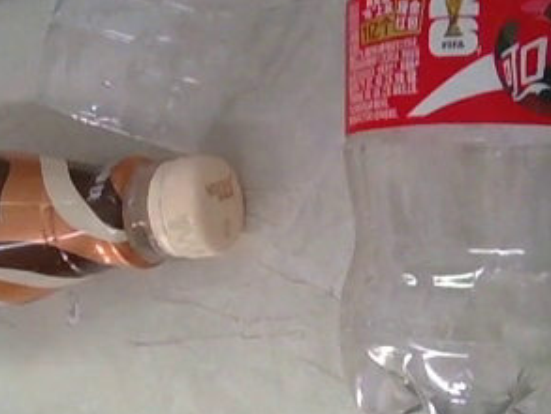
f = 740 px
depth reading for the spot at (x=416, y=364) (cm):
15.5
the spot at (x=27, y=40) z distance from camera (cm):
31.3
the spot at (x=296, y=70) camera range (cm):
24.0
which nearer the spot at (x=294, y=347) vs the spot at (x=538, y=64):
spot at (x=538, y=64)
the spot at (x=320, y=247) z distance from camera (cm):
23.6
